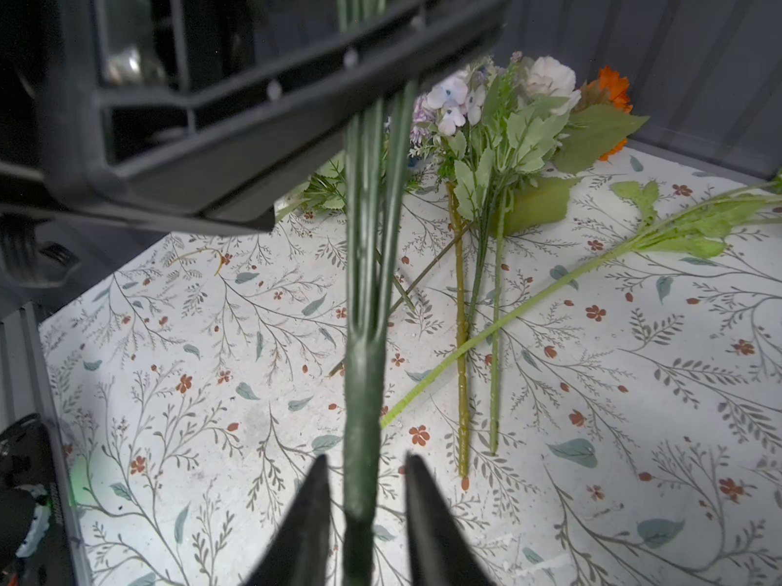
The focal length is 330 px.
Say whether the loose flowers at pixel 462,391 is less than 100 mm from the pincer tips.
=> no
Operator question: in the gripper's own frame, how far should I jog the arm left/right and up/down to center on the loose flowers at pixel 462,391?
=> 0.084 m right; 0.118 m down
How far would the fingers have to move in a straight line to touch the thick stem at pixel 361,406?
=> 0.034 m
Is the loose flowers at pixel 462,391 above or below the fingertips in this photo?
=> above
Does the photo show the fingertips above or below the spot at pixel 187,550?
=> above
